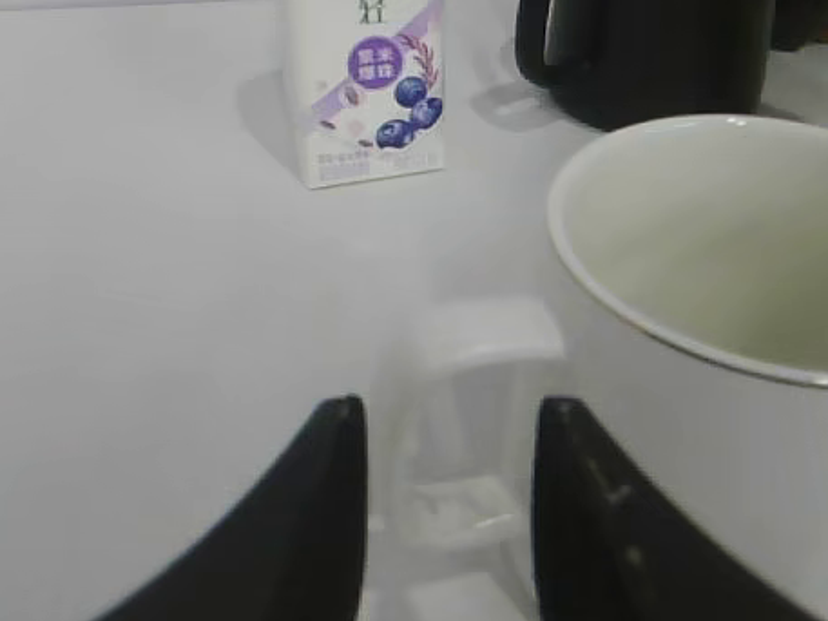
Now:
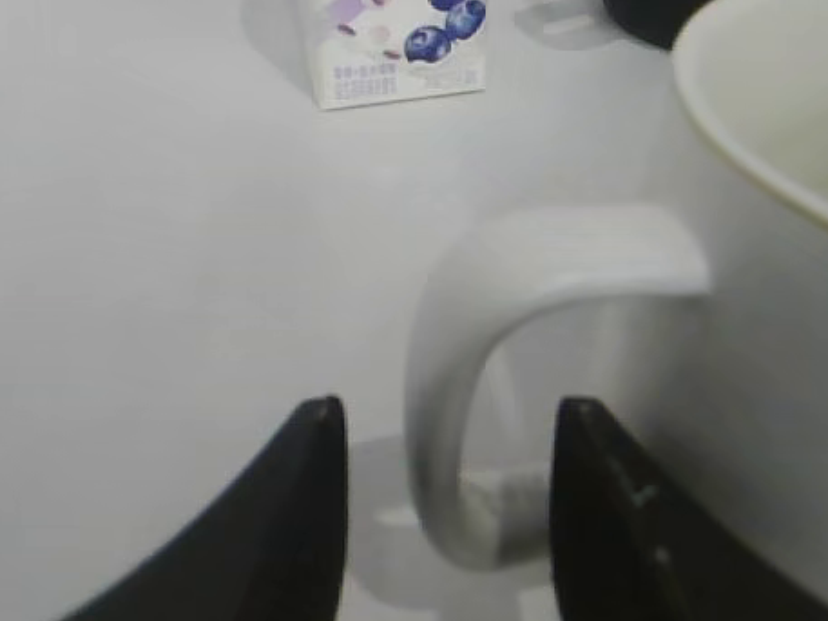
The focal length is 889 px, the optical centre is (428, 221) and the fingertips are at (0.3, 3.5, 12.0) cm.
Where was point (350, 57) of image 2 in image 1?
[331, 146]
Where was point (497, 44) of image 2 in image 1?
[454, 129]
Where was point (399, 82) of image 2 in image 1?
[372, 165]
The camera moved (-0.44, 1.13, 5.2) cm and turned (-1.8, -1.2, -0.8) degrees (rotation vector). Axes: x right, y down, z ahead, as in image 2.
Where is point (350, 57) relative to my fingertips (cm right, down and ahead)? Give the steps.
In image 1: (331, 146)
Lens distortion: small
With the camera's turn undone = (331, 146) rotated by (1.8, 1.2, 0.8) degrees = (351, 117)
Shift in y = 117 - 57 = 60 px
Pixels from centre = 117 - 221 = -104 px
Depth = (focal length * move down - pixels from centre * move ahead) / shift = (889 * 1.13 - (-104) * 5.2) / 60 = (1004.57 - (-540.8)) / 60 = 1545.37 / 60 = 25.8 cm
Right of the camera = (x - centre x) * depth / focal length = (350 - 428) * 25.8 / 889 = -2.3 cm
Down from the camera = (y - centre y) * depth / focal length = (57 - 221) * 25.8 / 889 = -4.8 cm
Offset = (right, down, depth) - fingertips = (-2.3, -4.8, 25.8) - (0.3, 3.5, 12.0) = (-2.6, -8.3, 13.8) cm
If I closed now, would that point be between the fingertips? no
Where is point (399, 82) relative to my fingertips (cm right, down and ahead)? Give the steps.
In image 1: (372, 165)
Lens distortion: small
With the camera's turn undone = (372, 165) rotated by (1.8, 1.2, 0.8) degrees = (392, 136)
Shift in y = 136 - 82 = 54 px
Pixels from centre = 136 - 221 = -85 px
Depth = (focal length * move down - pixels from centre * move ahead) / shift = (889 * 1.13 - (-85) * 5.2) / 54 = (1004.57 - (-442)) / 54 = 1446.57 / 54 = 26.8 cm
Right of the camera = (x - centre x) * depth / focal length = (399 - 428) * 26.8 / 889 = -0.9 cm
Down from the camera = (y - centre y) * depth / focal length = (82 - 221) * 26.8 / 889 = -4.2 cm
Offset = (right, down, depth) - fingertips = (-0.9, -4.2, 26.8) - (0.3, 3.5, 12.0) = (-1.2, -7.7, 14.8) cm
If I closed now, would that point be between the fingertips? no
